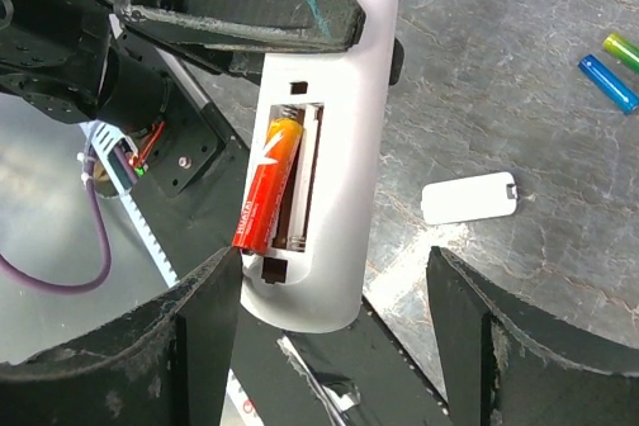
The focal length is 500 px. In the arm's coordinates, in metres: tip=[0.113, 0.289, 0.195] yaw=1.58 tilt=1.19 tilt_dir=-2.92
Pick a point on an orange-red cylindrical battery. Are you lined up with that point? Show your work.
Orange-red cylindrical battery: at (268, 187)
Spot straight below the gripper: (332, 257)
Gap right in the picture ≈ -0.014 m
Gap up in the picture ≈ 0.020 m
Picture right, in the arm's axes = (cos(yaw), sin(yaw)) = (cos(1.58), sin(1.58)) = (-0.009, 1.000)
Picture up, in the arm's axes = (-sin(yaw), cos(yaw)) = (-1.000, -0.009)
Move = gap right * picture right + gap up * picture up = -0.014 * (-0.009, 1.000) + 0.020 * (-1.000, -0.009) = (-0.020, -0.014) m
Target = tip + move = (0.113, 0.289) + (-0.020, -0.014) = (0.093, 0.275) m
Length of the move = sqrt((-0.020)^2 + (-0.014)^2) = 0.024 m
Lined up (within 0.02 m)? 0.024 >= 0.02, so no
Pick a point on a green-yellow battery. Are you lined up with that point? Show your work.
Green-yellow battery: at (625, 51)
Spot straight below the gripper: (332, 257)
Gap right in the picture ≈ 0.103 m
Gap up in the picture ≈ 0.133 m
Picture right, in the arm's axes = (cos(yaw), sin(yaw)) = (cos(1.58), sin(1.58)) = (-0.009, 1.000)
Picture up, in the arm's axes = (-sin(yaw), cos(yaw)) = (-1.000, -0.009)
Move = gap right * picture right + gap up * picture up = 0.103 * (-0.009, 1.000) + 0.133 * (-1.000, -0.009) = (-0.134, 0.102) m
Target = tip + move = (0.113, 0.289) + (-0.134, 0.102) = (-0.021, 0.391) m
Length of the move = sqrt((-0.134)^2 + 0.102^2) = 0.168 m
Lined up (within 0.02 m)? 0.168 >= 0.02, so no
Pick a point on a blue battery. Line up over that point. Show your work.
Blue battery: at (591, 66)
Spot straight below the gripper: (332, 257)
Gap right in the picture ≈ 0.085 m
Gap up in the picture ≈ 0.128 m
Picture right, in the arm's axes = (cos(yaw), sin(yaw)) = (cos(1.58), sin(1.58)) = (-0.009, 1.000)
Picture up, in the arm's axes = (-sin(yaw), cos(yaw)) = (-1.000, -0.009)
Move = gap right * picture right + gap up * picture up = 0.085 * (-0.009, 1.000) + 0.128 * (-1.000, -0.009) = (-0.129, 0.084) m
Target = tip + move = (0.113, 0.289) + (-0.129, 0.084) = (-0.016, 0.373) m
Length of the move = sqrt((-0.129)^2 + 0.084^2) = 0.154 m
Lined up before the move (within 0.02 m)? 0.154 >= 0.02, so no
